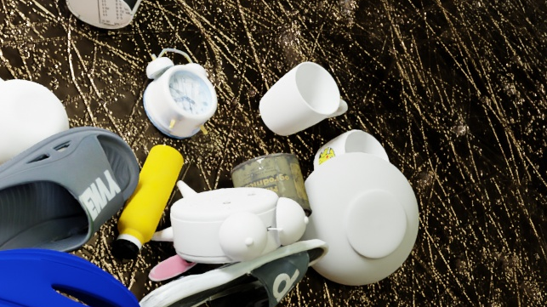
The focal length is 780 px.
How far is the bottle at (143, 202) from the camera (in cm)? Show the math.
Endpoints: (172, 147), (121, 259)
Real size ≈ 14.3 cm
Size in the image = √((172 - 121)² + (259 - 147)²) = 123 px
Distance from the camera = focal length × real size / size in the image = 780 × 14.3 / 123 = 90.7 cm
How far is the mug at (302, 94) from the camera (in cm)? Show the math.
Endpoints: (259, 114), (336, 82)
Real size ≈ 11.7 cm
Size in the image = √((336 - 259)² + (114 - 82)²) = 83 px
Distance from the camera = focal length × real size / size in the image = 780 × 11.7 / 83 = 110.0 cm
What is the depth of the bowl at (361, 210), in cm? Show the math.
Endpoints: (361, 152), (361, 285)
Real size ≈ 17.4 cm
Size in the image = 285 - 152 = 133 px
Distance from the camera = focal length × real size / size in the image = 780 × 17.4 / 133 = 102.0 cm
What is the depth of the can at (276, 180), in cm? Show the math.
Endpoints: (231, 173), (308, 200)
Real size ≈ 10.4 cm
Size in the image = √((308 - 231)² + (200 - 173)²) = 82 px
Distance from the camera = focal length × real size / size in the image = 780 × 10.4 / 82 = 98.9 cm
